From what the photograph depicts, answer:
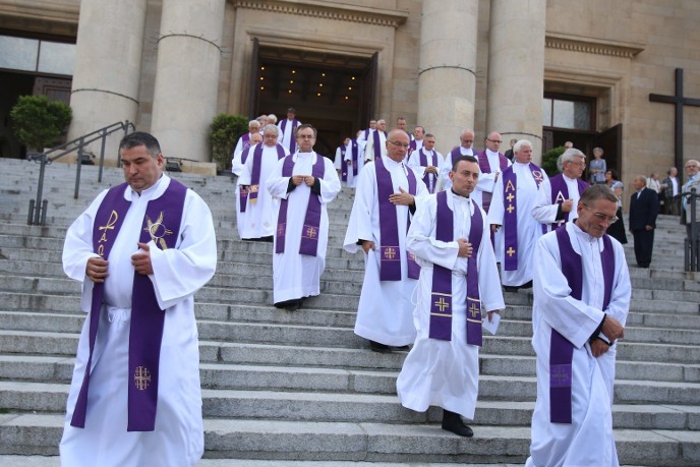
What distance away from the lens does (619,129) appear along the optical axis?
19.9 metres

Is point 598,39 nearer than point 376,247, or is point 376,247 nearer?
point 376,247

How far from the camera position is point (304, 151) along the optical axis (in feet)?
27.2

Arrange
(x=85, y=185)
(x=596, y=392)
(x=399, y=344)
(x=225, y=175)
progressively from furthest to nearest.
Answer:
(x=225, y=175), (x=85, y=185), (x=399, y=344), (x=596, y=392)

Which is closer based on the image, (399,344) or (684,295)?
(399,344)

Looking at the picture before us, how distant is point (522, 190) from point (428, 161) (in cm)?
388

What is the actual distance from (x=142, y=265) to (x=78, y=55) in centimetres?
1425

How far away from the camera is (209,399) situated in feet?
16.3

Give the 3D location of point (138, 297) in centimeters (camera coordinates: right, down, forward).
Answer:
(-120, 37, 371)

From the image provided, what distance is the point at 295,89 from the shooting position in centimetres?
2422

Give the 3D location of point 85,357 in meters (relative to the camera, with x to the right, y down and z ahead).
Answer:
(-1.49, 0.70, 3.67)

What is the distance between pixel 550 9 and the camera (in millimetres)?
20710

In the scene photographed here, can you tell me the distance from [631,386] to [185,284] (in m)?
4.44

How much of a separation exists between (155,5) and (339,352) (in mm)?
15744

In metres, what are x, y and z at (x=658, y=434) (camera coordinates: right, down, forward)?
(2.53, 1.65, 5.24)

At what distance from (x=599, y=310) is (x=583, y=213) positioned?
654mm

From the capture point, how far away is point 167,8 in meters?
16.0

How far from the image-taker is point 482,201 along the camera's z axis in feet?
32.4

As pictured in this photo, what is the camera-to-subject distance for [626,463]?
4912 millimetres

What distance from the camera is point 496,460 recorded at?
4.75 m

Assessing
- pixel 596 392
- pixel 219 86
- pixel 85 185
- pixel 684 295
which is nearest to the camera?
pixel 596 392

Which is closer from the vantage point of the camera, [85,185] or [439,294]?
[439,294]

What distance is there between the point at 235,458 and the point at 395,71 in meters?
16.6
